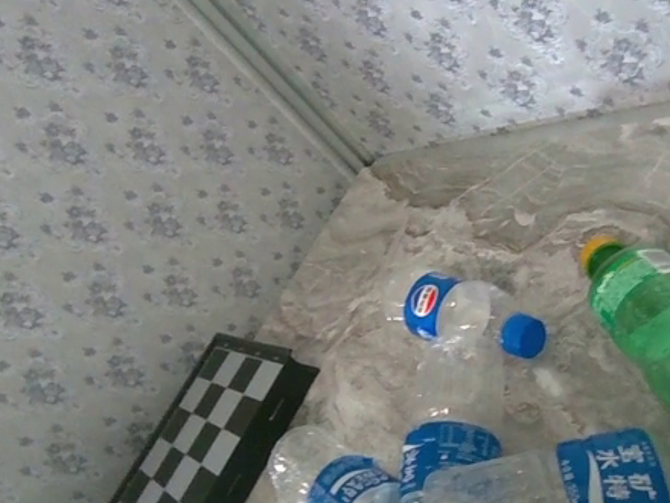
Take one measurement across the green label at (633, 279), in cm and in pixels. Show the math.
Actual size ≈ 5.3 cm
Edges: (593, 308), (669, 254)
Apparent size = √((669 − 593)² + (308 − 254)²) = 93 px
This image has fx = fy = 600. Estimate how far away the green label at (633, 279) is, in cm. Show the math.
Depth = focal length × actual size / apparent size = 600 × 5.3 / 93 = 34.2 cm
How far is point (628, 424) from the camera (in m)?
0.363
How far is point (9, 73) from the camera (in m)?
0.598
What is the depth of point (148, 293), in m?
0.707
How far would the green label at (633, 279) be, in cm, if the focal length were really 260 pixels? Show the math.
Depth = focal length × actual size / apparent size = 260 × 5.3 / 93 = 14.8 cm
